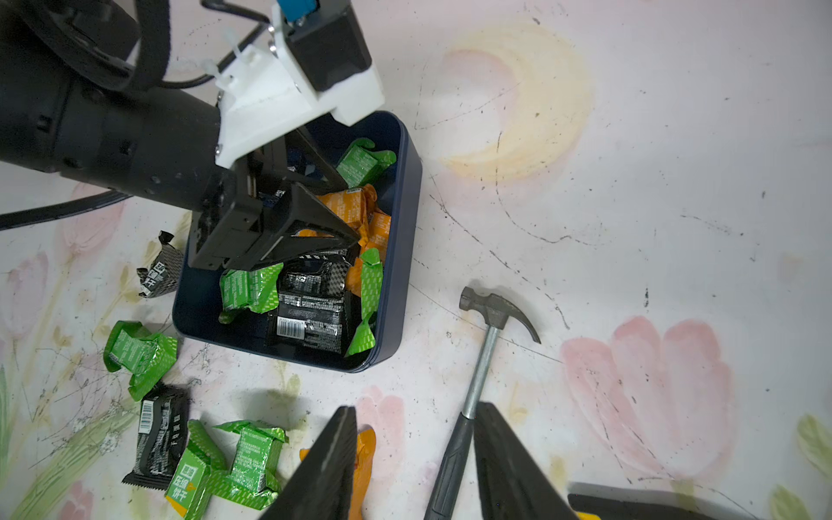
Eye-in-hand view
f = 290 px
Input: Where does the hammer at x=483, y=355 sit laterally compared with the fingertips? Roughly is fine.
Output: 5cm to the right
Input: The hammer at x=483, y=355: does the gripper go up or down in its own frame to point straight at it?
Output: down
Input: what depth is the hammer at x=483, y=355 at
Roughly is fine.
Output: 22cm
